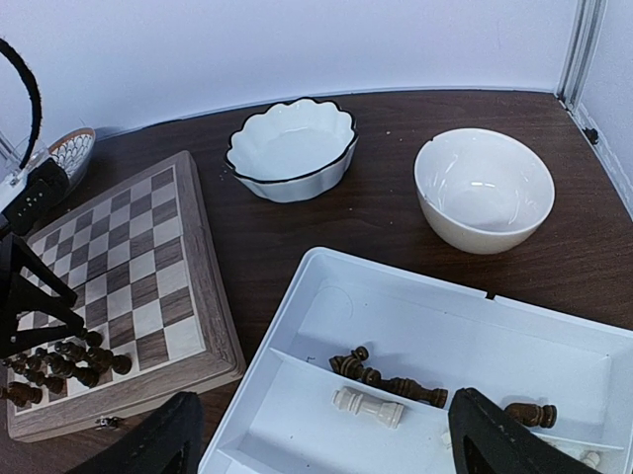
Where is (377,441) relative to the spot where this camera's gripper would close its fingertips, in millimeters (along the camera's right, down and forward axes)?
(36, 86, 103)

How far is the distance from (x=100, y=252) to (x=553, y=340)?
0.44 metres

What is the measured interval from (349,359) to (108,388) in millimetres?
203

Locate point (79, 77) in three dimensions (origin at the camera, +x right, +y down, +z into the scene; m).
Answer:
(-0.428, -0.278, 0.442)

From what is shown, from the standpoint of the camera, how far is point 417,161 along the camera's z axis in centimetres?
25.4

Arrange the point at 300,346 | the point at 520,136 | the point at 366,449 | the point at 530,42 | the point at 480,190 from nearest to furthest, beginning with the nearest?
the point at 366,449 → the point at 300,346 → the point at 480,190 → the point at 520,136 → the point at 530,42

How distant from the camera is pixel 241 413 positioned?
0.656 ft

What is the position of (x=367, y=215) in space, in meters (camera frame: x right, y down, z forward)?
(0.044, -0.018, 0.315)

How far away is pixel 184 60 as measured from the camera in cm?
43.7

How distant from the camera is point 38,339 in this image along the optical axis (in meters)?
0.18

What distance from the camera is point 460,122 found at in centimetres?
37.6

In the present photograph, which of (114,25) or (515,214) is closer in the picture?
(515,214)

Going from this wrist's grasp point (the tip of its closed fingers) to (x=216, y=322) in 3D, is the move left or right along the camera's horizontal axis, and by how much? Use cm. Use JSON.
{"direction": "left", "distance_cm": 8.3}

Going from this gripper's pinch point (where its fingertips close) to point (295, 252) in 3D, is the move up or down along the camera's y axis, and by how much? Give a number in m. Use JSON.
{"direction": "up", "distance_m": 0.038}

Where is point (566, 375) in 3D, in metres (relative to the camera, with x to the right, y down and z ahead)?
(0.185, 0.107, 0.190)

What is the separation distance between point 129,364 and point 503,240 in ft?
1.00

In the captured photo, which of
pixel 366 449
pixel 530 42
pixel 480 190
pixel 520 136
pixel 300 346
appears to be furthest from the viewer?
pixel 530 42

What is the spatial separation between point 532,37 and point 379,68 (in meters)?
0.24

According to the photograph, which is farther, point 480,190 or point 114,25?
point 114,25

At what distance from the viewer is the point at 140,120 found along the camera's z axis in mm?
527

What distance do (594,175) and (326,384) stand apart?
1.201 ft

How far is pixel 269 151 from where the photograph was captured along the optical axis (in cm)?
38.0

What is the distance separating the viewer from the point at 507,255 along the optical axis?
26.3cm

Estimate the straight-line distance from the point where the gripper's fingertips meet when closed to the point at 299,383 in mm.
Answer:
149

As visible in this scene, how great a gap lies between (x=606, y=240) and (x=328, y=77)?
419mm

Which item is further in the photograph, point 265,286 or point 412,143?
point 412,143

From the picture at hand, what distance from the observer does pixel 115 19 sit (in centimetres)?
36.8
